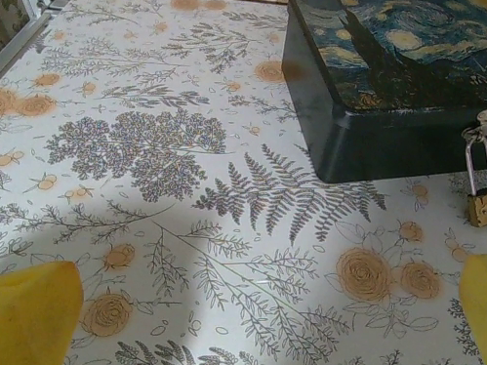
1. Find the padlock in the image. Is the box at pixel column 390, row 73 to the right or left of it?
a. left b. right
a.
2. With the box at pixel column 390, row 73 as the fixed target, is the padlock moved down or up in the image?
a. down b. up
b.
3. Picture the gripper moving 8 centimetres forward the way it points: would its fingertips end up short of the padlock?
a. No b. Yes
b.
